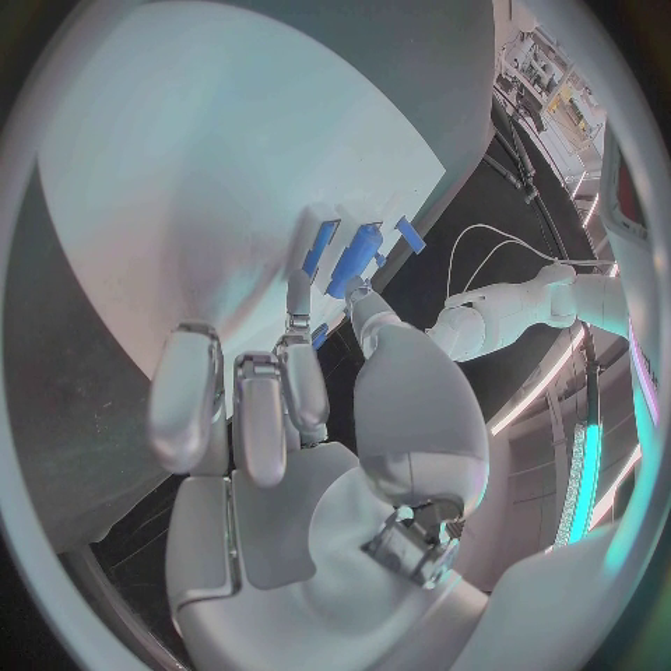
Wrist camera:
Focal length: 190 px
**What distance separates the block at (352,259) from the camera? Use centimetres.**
about 14.3 cm

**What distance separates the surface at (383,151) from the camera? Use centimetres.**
about 10.7 cm

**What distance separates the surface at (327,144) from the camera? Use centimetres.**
about 7.5 cm

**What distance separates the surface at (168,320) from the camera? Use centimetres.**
about 7.4 cm

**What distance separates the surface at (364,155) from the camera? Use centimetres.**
about 9.9 cm

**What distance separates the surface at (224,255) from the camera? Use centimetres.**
about 8.0 cm

